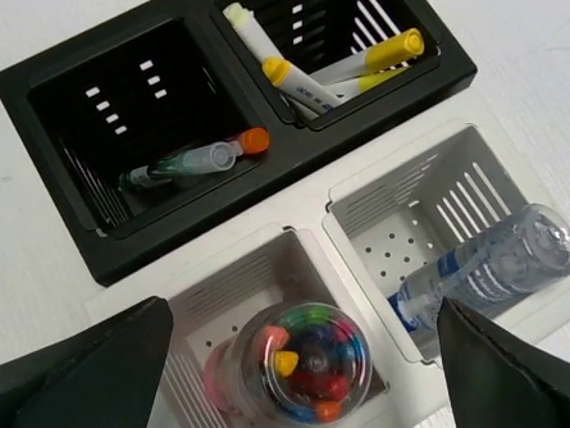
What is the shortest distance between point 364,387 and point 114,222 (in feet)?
0.469

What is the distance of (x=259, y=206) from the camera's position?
21.0 cm

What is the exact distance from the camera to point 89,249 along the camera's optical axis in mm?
206

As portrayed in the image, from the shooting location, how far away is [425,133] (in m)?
0.218

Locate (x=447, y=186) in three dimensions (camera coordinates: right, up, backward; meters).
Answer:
(0.087, 0.015, -0.264)

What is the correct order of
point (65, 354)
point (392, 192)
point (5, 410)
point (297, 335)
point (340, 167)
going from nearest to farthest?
point (5, 410) < point (65, 354) < point (297, 335) < point (340, 167) < point (392, 192)

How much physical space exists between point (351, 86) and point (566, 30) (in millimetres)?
229

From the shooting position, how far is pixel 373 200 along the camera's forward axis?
0.251 meters

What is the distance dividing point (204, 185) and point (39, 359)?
0.122m

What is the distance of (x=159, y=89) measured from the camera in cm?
27.8

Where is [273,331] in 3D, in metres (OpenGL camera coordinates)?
(-0.004, -0.040, -0.171)

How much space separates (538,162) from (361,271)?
22.3cm

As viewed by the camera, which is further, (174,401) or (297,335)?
(174,401)

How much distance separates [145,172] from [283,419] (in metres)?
0.166

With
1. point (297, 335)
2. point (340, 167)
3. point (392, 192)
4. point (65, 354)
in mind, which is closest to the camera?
point (65, 354)

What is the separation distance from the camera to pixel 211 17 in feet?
0.780

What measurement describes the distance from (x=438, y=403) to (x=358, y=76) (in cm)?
16.9

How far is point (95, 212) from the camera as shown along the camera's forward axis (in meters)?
0.218

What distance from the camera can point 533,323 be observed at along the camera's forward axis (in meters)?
0.192

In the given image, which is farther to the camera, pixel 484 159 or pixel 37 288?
pixel 37 288

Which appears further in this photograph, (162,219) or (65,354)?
(162,219)

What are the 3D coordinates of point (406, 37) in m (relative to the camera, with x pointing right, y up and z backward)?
(0.057, 0.082, -0.237)

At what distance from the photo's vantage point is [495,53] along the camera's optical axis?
14.90 inches
